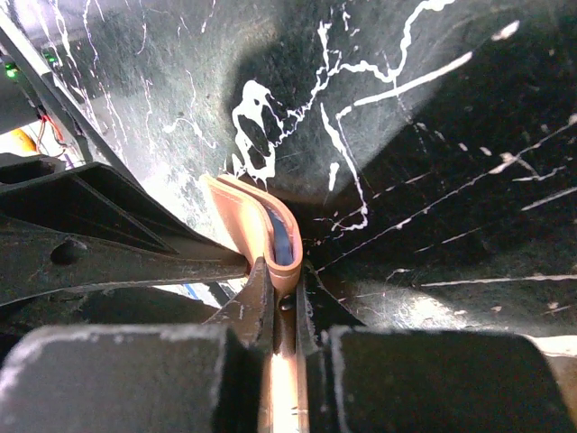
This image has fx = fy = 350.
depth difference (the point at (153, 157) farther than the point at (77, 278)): 12 centimeters
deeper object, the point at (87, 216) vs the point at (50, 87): the point at (50, 87)
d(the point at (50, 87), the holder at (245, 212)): 32 centimeters
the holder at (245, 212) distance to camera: 14 centimeters
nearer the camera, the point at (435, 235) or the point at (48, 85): the point at (435, 235)
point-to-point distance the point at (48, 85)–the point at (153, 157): 22 centimeters
